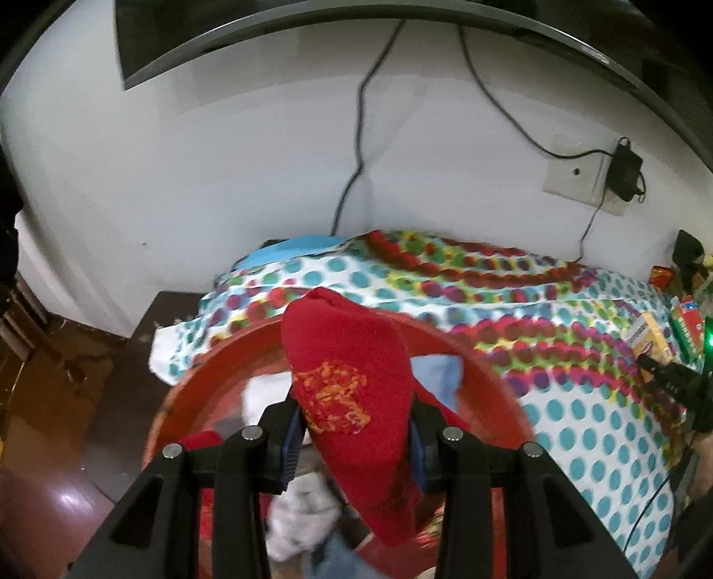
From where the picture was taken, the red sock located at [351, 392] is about 0.09 m away.
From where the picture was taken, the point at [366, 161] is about 0.31 m away.
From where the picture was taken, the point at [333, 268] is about 0.32 m away.
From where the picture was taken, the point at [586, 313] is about 0.28 m away.
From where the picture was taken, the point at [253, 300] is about 0.30 m away.
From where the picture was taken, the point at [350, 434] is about 0.09 m away.
